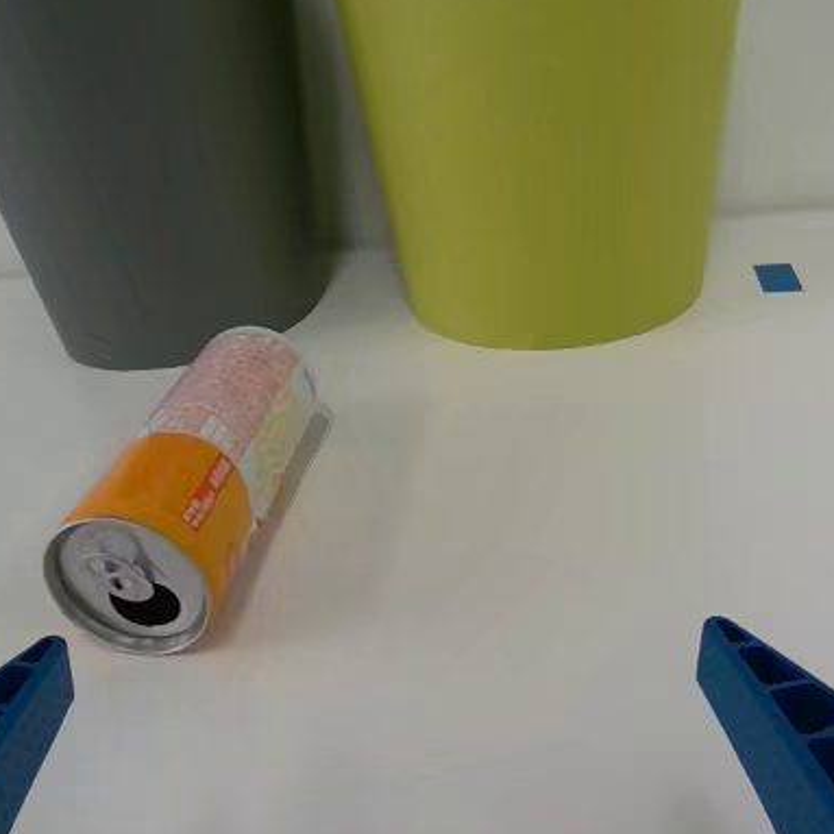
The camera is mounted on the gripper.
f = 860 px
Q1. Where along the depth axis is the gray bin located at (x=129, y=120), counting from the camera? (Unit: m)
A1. 0.382 m

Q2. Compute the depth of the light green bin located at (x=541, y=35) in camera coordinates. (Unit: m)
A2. 0.328 m

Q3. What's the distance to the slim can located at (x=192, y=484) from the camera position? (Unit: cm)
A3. 26.1 cm

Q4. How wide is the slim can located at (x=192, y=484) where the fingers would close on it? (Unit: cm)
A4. 5.2 cm

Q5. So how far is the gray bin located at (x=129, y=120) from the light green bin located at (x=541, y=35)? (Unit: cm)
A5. 18.4 cm

